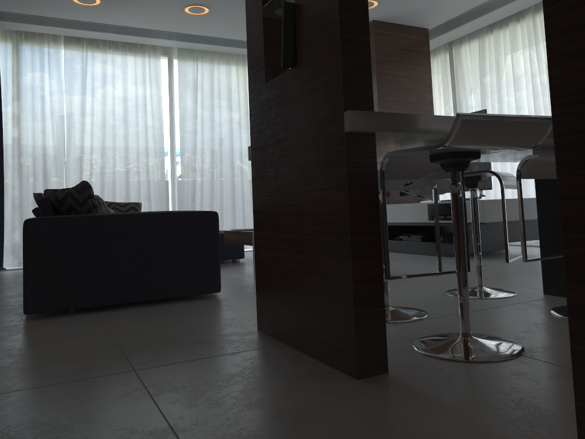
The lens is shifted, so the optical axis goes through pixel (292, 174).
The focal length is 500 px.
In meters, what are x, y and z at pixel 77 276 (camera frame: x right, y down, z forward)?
(-1.09, 0.52, 2.57)

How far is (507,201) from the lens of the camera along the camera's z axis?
4272 millimetres

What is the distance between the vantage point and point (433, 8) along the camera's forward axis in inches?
210

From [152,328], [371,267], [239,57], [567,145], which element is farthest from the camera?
[239,57]

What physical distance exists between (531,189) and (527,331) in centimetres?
412

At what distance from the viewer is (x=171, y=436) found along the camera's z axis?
1.10 m

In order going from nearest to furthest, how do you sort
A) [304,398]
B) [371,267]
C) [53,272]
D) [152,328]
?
[304,398], [371,267], [152,328], [53,272]

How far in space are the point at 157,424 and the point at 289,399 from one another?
327mm

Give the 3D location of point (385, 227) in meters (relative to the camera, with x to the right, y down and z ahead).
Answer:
(0.34, 0.19, 1.83)

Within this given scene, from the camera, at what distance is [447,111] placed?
261 inches

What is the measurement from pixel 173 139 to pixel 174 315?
412cm

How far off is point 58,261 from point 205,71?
14.2 ft

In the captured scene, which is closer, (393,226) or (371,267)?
(371,267)

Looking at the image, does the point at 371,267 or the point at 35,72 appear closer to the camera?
the point at 371,267

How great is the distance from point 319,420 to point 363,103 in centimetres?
86

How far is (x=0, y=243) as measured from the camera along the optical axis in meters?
5.28

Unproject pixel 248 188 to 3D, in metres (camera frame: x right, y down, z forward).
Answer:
(-0.58, 0.19, 6.57)

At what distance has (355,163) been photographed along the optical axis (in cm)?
147

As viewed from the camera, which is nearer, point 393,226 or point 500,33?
point 393,226

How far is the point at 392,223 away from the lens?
5218mm

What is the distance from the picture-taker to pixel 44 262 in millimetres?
2508

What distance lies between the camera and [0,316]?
261 centimetres

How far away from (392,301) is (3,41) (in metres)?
5.14
